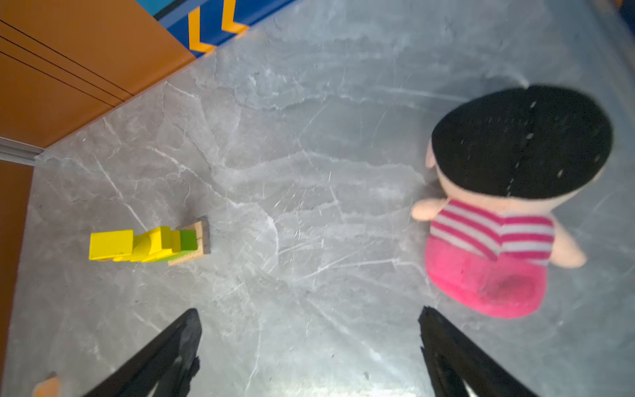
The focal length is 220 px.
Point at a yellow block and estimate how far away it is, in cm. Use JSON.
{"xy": [111, 244], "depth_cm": 25.6}
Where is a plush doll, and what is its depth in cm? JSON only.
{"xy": [519, 148], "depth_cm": 16.0}
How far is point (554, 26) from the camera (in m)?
0.24
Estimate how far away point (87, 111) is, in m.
0.56
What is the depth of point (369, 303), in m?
0.26
